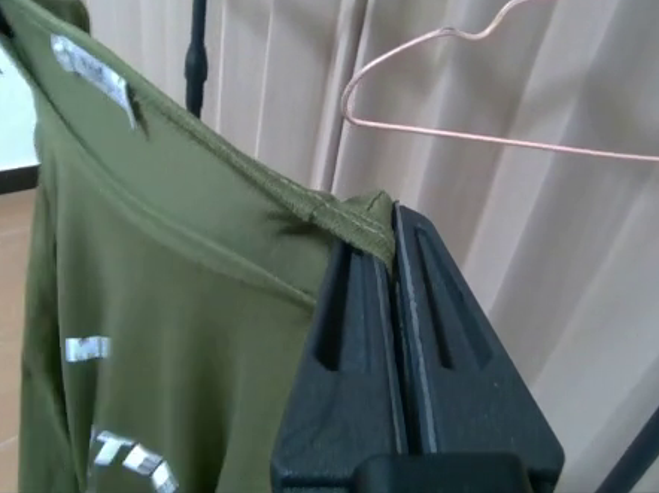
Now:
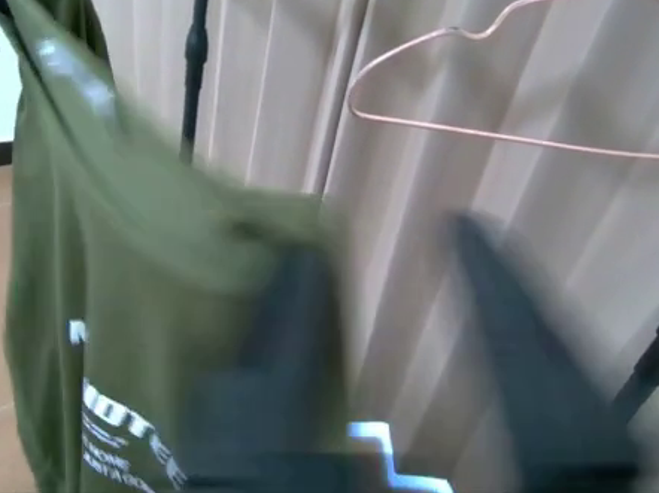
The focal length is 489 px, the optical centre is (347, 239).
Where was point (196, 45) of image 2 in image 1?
[195, 64]
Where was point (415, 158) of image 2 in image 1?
[421, 168]
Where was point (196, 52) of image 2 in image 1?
[195, 71]
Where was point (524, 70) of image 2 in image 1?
[532, 71]
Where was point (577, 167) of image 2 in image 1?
[594, 171]
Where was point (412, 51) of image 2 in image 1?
[409, 55]
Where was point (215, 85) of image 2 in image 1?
[216, 102]
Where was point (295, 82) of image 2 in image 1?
[296, 95]
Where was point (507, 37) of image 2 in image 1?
[513, 38]
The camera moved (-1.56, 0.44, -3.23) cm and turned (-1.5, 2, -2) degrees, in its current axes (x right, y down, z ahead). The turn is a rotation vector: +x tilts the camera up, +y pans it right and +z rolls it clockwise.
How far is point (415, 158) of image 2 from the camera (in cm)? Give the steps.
Same point in image 1: (421, 168)
Lens distortion: small
Corrected for the turn = (421, 168) rotated by (1.5, -2, 2) degrees = (407, 158)
Parallax in x = 407 − 415 = -8 px, too small to triangulate
Depth by eye ≈ 78.2 cm
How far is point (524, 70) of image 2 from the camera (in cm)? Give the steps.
Same point in image 1: (532, 71)
Lens distortion: small
Corrected for the turn = (532, 71) rotated by (1.5, -2, 2) degrees = (520, 65)
Parallax in y = 65 − 70 = -5 px, too small to triangulate
Depth by eye ≈ 68.0 cm
